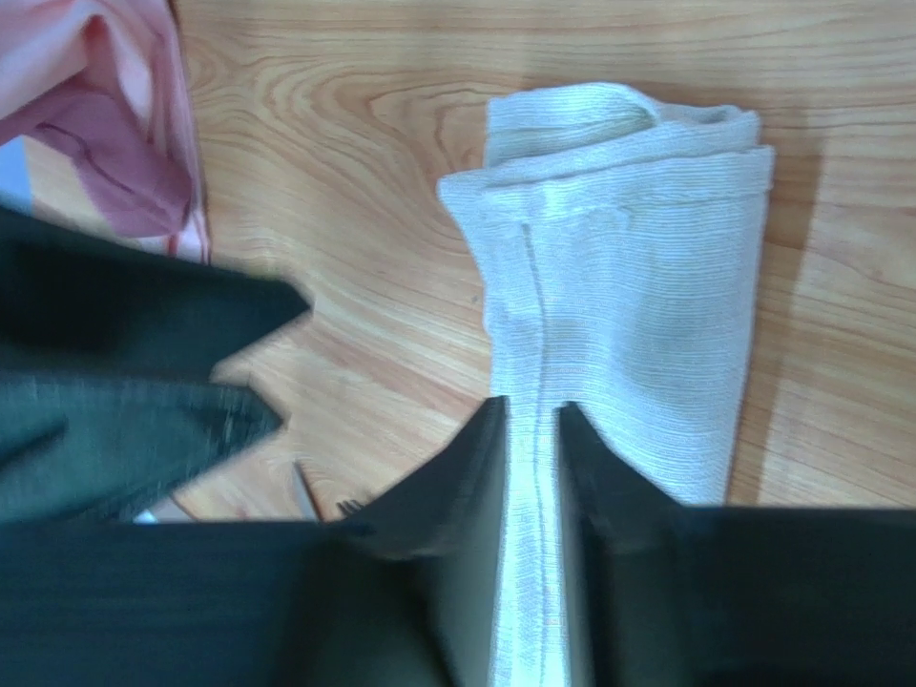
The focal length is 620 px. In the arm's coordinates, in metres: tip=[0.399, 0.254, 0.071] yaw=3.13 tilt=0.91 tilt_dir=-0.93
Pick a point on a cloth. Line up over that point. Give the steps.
Cloth: pixel (609, 211)
Spot straight below the gripper: (601, 383)
Gap right in the image ≈ 0.003 m
Gap up in the image ≈ 0.047 m
Image right, in the arm's axes = (cos(yaw), sin(yaw)) = (cos(3.13), sin(3.13)) = (-1.000, 0.012)
Image up, in the arm's axes = (-sin(yaw), cos(yaw)) = (-0.012, -1.000)
Move = gap right × image right + gap up × image up = 0.003 × (-1.000, 0.012) + 0.047 × (-0.012, -1.000) = (-0.004, -0.047) m
New position = tip + move = (0.399, 0.254) + (-0.004, -0.047) = (0.395, 0.207) m
Length of the move = √((-0.004)² + (-0.047)²) = 0.047 m
Lined up before moving (within 0.02 m)? 0.047 ≥ 0.02, so no
